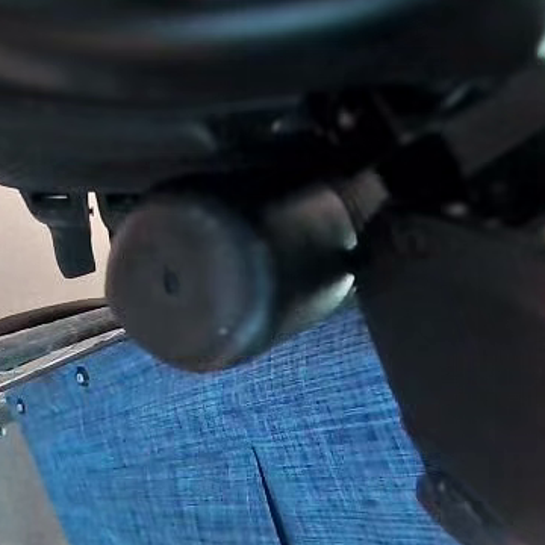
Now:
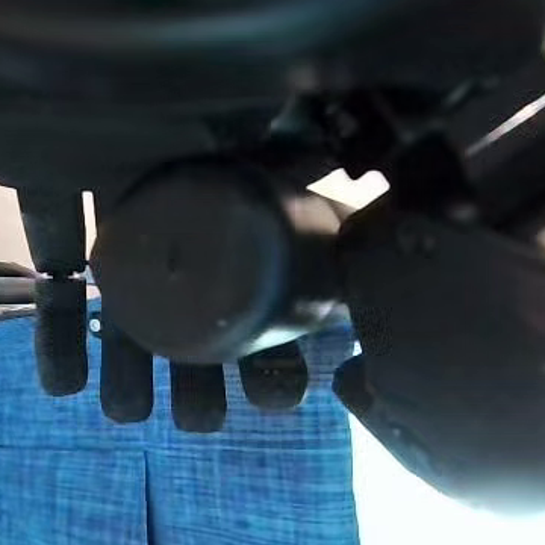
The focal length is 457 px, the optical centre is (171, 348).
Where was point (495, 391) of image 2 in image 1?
on the gripper
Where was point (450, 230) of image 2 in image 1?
on the gripper
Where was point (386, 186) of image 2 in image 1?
on the gripper
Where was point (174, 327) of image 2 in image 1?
on the gripper
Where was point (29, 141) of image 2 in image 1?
on the gripper
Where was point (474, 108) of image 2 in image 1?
on the gripper
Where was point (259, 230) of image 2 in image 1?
on the gripper
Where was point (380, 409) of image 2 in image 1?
on the gripper
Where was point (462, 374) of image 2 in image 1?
on the gripper
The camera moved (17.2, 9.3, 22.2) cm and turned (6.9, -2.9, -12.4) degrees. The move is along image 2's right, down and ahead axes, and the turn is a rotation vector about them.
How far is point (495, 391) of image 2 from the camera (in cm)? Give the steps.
Same point in image 1: it moves with the camera, so can't triangulate
Depth by eye ≈ 5.5 cm
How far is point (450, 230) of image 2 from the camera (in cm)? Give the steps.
Same point in image 1: it moves with the camera, so can't triangulate
Depth by eye ≈ 5.2 cm
